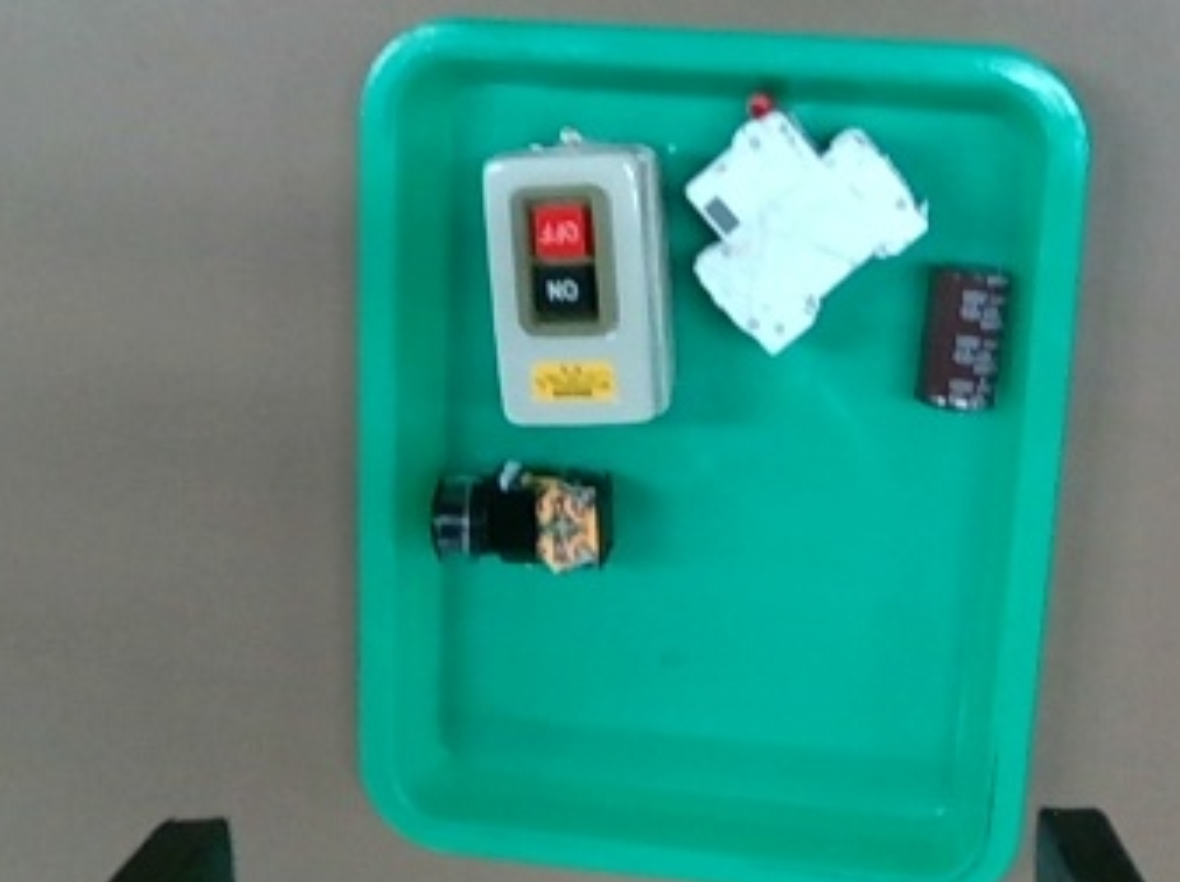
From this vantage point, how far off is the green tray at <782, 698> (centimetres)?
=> 54.9 centimetres
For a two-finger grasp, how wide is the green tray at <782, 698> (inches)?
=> 10.3 inches
